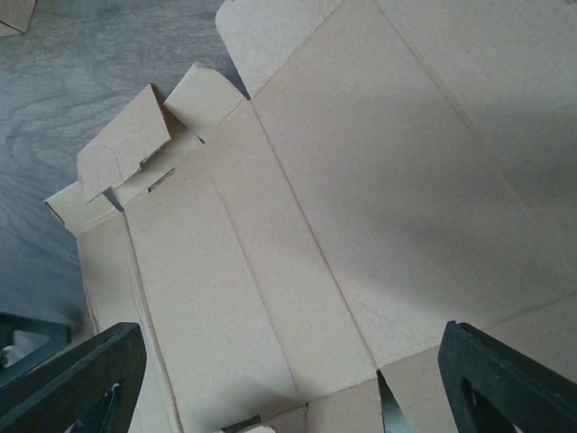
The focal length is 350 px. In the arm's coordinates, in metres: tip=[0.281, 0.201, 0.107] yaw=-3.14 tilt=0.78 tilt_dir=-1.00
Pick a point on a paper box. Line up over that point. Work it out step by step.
Paper box: at (293, 238)
Where the gripper would land: (380, 318)
Error right in the picture: about -0.049 m
Error up in the picture: about 0.043 m
Picture right, in the arm's axes = (cos(yaw), sin(yaw)) = (cos(-3.14), sin(-3.14)) = (-1.000, -0.002)
Picture up, in the arm's axes = (-sin(yaw), cos(yaw)) = (0.002, -1.000)
Move = error right * picture right + error up * picture up = -0.049 * (-1.000, -0.002) + 0.043 * (0.002, -1.000) = (0.049, -0.043) m
Goal = tip + move = (0.281, 0.201) + (0.049, -0.043) = (0.330, 0.158) m
Length of the move = sqrt(0.049^2 + (-0.043)^2) = 0.065 m
Already lined up (within 0.02 m)? 0.065 >= 0.02, so no
